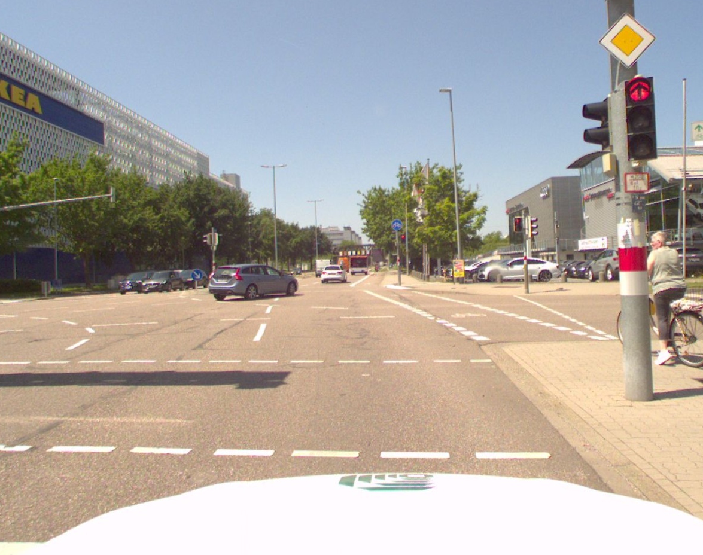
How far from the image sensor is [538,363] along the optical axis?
7.87 m

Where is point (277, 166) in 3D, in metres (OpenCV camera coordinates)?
(-6.32, -9.70, 51.20)

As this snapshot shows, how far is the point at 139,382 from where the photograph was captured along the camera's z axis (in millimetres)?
7433

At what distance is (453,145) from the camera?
29753 millimetres

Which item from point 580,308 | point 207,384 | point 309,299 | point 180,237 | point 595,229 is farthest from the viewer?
point 180,237

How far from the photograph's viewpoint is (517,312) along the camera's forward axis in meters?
14.8

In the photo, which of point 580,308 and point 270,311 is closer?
point 580,308

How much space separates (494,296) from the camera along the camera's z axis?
21172 mm

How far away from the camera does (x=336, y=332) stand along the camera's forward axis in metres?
12.1

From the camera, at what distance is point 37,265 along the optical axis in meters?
74.2

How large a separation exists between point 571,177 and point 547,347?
7033 cm

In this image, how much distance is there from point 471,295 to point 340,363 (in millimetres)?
15157

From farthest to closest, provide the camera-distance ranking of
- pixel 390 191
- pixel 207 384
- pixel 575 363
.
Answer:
1. pixel 390 191
2. pixel 575 363
3. pixel 207 384

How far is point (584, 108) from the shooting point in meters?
6.17

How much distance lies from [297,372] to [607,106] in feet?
16.3

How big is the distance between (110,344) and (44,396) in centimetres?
455

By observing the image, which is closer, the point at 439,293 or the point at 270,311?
the point at 270,311

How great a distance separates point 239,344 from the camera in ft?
34.8

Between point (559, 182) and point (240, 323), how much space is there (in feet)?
221

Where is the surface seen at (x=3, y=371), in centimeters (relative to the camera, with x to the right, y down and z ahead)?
(-485, 130, 847)

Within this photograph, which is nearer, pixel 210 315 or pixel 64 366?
pixel 64 366

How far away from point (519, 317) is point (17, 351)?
10292 millimetres

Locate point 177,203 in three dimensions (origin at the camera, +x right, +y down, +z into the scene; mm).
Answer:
(-22828, -9856, 77969)
